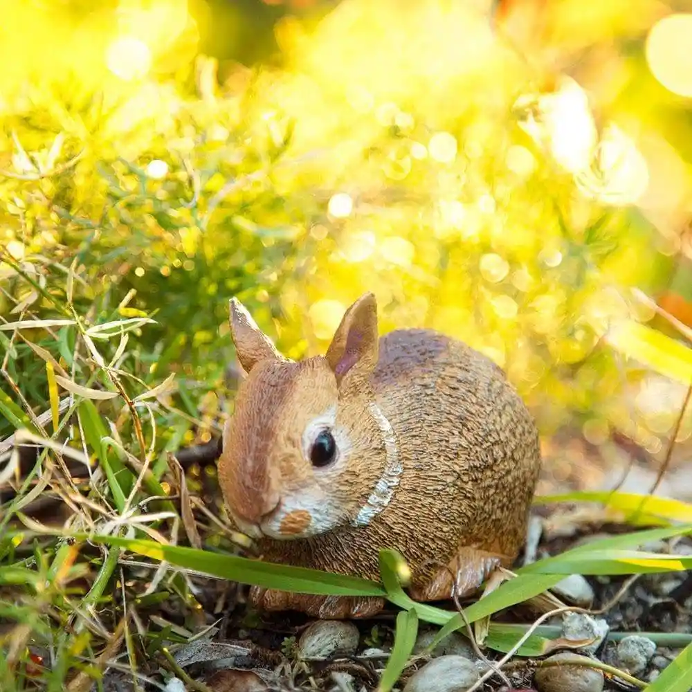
Seen from the camera, the brown dry leaf at (185, 503) lies at a depth of 33 cm.
Looking at the small pebble at (445, 645) and the point at (150, 151), what sits nearer the lens is the small pebble at (445, 645).
From the lens, the green grass blade at (249, 569) is about 31 cm away.
Looking at the brown rabbit figurine at (376, 459) and the point at (294, 322), the one further back is the point at (294, 322).
The point at (302, 476) sits 30 cm from the camera.
Along the camera's viewing axis, the point at (126, 276) is 39 cm out.
